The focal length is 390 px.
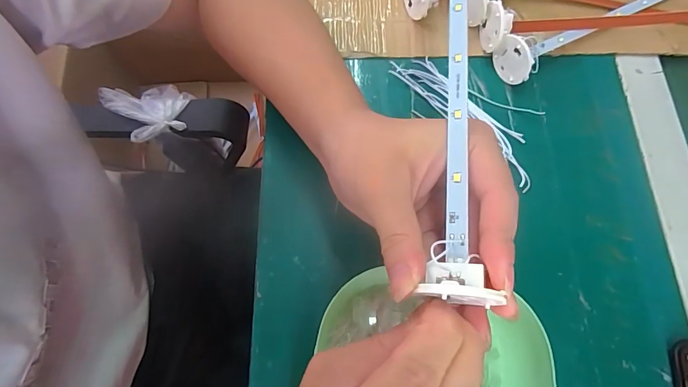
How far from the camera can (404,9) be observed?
1.151 ft

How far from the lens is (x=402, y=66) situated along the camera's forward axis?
13.20 inches

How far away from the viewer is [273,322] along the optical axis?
0.892 feet

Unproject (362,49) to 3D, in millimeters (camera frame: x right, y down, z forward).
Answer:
(16, -126, 343)

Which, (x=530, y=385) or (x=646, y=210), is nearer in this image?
(x=530, y=385)

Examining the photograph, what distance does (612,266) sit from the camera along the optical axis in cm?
28.2

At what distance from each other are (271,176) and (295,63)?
0.090 meters

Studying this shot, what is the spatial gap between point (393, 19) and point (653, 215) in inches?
10.26

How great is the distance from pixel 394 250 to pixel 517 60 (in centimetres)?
22.2

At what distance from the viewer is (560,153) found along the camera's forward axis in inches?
12.26

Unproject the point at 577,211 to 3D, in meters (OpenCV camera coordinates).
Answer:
(0.176, 0.014, 0.295)

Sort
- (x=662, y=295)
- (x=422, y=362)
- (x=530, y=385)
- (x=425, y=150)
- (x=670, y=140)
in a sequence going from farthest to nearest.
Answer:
1. (x=670, y=140)
2. (x=662, y=295)
3. (x=530, y=385)
4. (x=425, y=150)
5. (x=422, y=362)

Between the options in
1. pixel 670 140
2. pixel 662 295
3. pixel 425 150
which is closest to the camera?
pixel 425 150

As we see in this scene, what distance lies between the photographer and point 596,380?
0.257m

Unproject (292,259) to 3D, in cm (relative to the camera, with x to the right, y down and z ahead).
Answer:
(-3.8, 4.8, 28.6)

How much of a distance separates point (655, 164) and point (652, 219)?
0.150ft

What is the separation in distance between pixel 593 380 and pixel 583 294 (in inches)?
2.15

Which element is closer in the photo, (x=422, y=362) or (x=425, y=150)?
(x=422, y=362)

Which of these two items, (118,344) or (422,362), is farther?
(118,344)

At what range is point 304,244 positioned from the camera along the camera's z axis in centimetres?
28.9

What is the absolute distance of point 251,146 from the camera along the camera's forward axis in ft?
3.519

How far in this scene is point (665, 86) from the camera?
1.096 feet

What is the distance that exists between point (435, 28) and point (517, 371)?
0.924 ft
